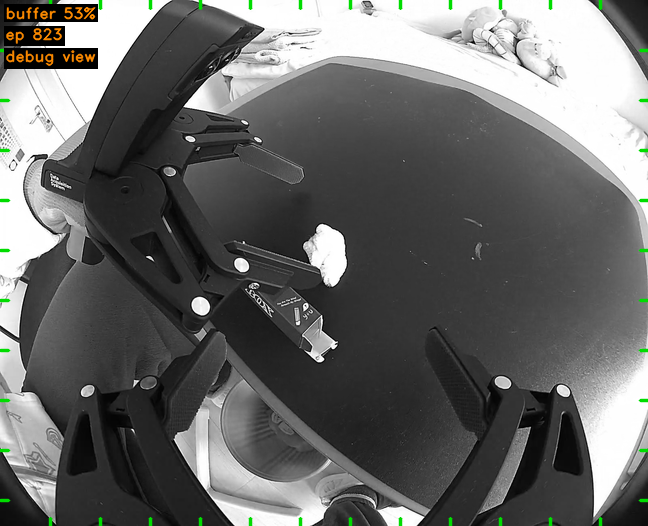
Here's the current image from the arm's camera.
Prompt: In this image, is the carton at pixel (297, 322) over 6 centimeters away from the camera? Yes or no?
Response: Yes

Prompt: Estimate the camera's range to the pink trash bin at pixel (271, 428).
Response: 47.6 centimeters

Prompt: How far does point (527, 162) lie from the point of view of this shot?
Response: 19.1 centimeters

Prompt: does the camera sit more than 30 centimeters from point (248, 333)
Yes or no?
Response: No

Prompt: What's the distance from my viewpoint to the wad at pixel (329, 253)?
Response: 15.3 centimeters

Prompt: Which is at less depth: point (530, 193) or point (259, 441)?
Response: Point (530, 193)

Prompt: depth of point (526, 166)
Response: 18.7 centimeters

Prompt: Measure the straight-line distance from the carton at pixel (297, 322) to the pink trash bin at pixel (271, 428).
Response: 50.3 centimeters

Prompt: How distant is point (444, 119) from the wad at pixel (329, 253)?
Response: 23.3 centimeters

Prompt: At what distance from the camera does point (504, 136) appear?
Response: 21.5 centimeters

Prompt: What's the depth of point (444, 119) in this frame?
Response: 23.8 centimeters

